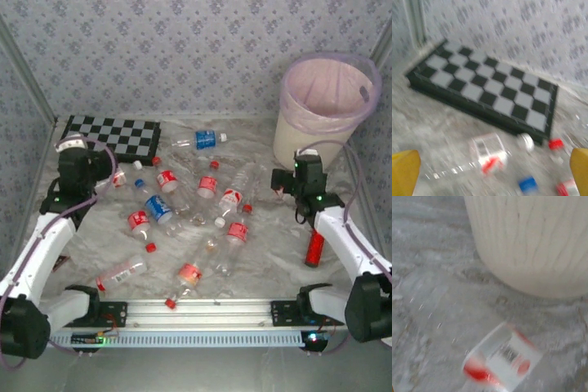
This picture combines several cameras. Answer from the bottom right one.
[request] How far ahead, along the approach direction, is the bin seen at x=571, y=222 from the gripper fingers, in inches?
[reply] 4.0 inches
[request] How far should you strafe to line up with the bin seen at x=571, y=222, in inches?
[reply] right: 1.9 inches
